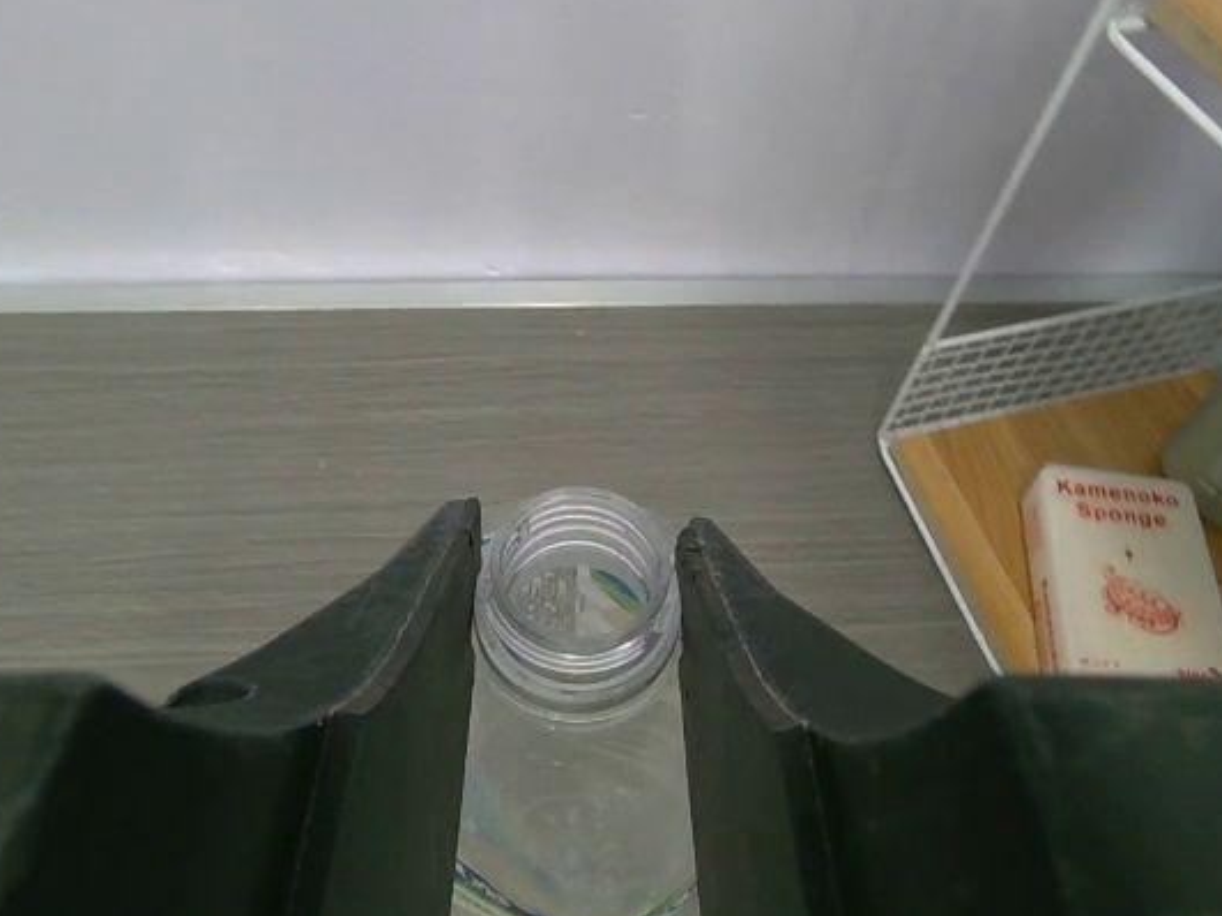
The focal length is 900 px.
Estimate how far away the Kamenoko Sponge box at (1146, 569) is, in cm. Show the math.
Physical size ≈ 7.4 cm
Edges: (1032, 582), (1210, 562)
Apparent size = sqrt((1210 - 1032)^2 + (582 - 562)^2) = 179 px
Distance from the camera = focal length * physical size / apparent size = 900 * 7.4 / 179 = 37.2 cm
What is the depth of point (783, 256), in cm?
54.4
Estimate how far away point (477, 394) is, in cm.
48.8
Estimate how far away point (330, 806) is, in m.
0.063
